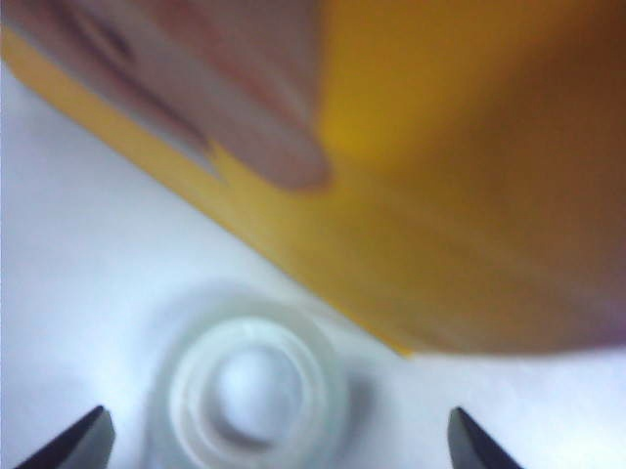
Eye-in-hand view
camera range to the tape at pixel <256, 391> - 5 in
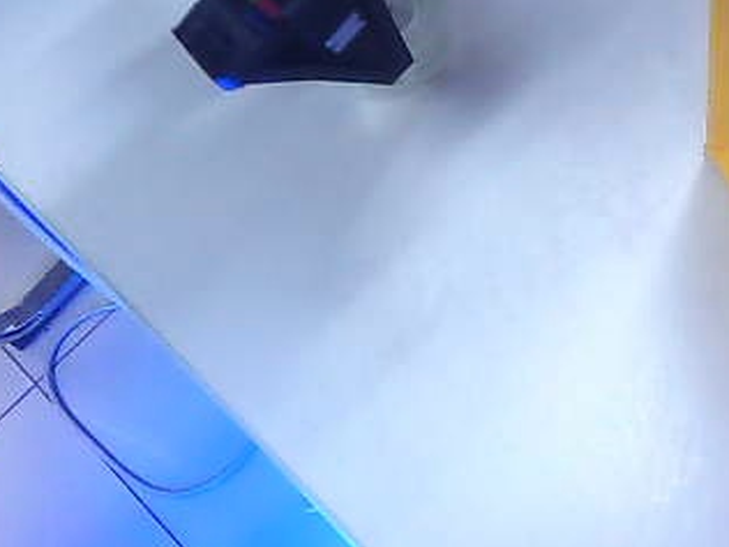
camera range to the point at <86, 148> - 14 in
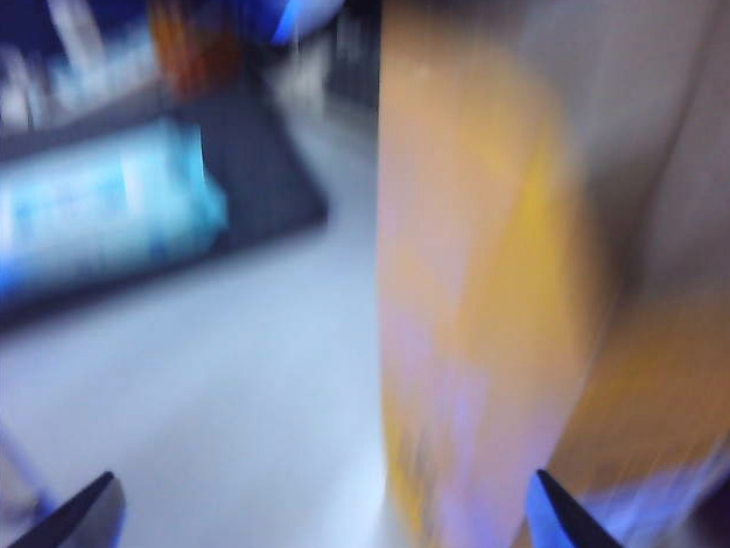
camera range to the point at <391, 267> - 7 in
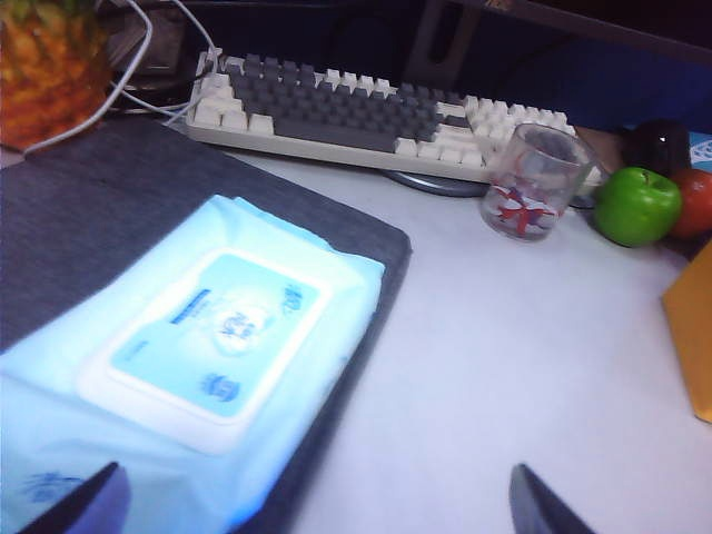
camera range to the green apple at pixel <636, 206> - 20 in
